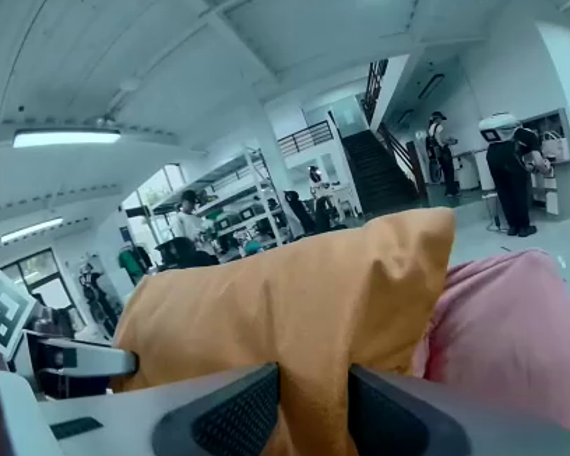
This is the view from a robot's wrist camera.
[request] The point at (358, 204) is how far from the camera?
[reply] 4.6 m
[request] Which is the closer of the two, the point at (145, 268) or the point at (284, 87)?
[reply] the point at (284, 87)
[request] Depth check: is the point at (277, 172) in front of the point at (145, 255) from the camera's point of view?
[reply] yes
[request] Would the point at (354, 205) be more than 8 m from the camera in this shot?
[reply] no
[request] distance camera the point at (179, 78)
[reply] 2.2 m
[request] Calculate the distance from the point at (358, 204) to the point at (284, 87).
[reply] 2.9 m
